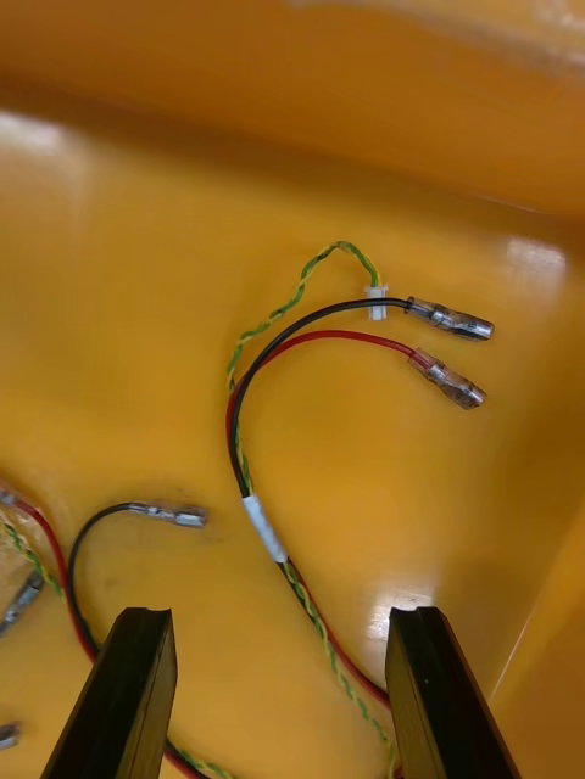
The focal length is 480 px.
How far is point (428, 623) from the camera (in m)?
0.093
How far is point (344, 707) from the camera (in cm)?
16.1
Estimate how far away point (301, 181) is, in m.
0.116
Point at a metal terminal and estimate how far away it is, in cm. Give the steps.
Pixel: (457, 323)
Edges: (408, 306), (491, 334)
Size in pixels = sqrt((491 - 408)^2 + (334 - 306)^2) = 88 px
Real size ≈ 2.2 cm
Depth = focal length * real size / size in pixels = 480 * 2.2 / 88 = 12.0 cm
